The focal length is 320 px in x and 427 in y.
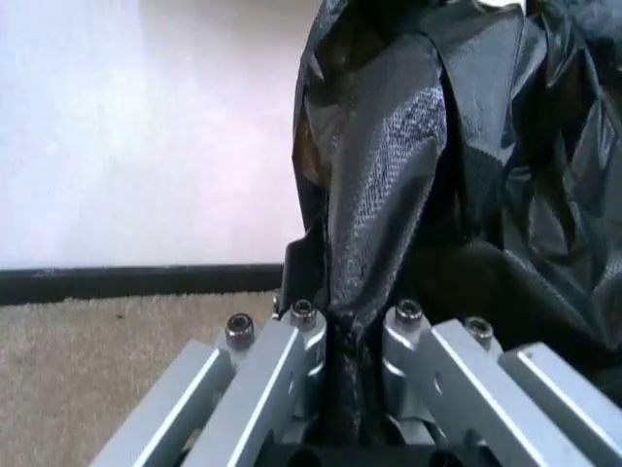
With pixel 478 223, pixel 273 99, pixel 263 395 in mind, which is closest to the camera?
pixel 263 395

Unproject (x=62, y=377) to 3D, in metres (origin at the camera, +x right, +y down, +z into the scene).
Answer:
(-0.339, 0.143, 0.426)

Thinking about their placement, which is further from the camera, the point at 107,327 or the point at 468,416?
the point at 107,327

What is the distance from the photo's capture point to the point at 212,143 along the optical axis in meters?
0.43

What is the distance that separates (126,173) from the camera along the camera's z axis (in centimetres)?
41.5

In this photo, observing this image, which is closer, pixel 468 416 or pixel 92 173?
pixel 468 416

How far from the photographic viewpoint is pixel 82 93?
1.143 ft

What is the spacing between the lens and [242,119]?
1.388ft

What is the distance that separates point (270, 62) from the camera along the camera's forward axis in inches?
15.52

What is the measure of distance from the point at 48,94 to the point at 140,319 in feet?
0.90

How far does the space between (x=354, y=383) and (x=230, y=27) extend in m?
0.36

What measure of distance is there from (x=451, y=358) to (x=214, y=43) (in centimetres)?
37.6

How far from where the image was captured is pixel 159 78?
1.199ft

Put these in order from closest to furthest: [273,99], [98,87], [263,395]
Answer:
[263,395] → [98,87] → [273,99]

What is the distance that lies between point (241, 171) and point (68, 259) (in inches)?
10.62

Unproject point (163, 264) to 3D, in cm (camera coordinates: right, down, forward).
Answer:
(-24.2, 3.3, 51.8)

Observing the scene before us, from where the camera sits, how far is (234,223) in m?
0.51

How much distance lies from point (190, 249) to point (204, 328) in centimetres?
10.2

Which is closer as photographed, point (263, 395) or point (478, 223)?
point (263, 395)

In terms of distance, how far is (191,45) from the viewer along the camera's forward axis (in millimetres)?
357

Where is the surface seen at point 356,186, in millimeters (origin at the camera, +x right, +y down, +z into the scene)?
(14, -12, 101)

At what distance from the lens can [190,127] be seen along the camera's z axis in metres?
0.41

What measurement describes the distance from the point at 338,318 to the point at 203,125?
372mm
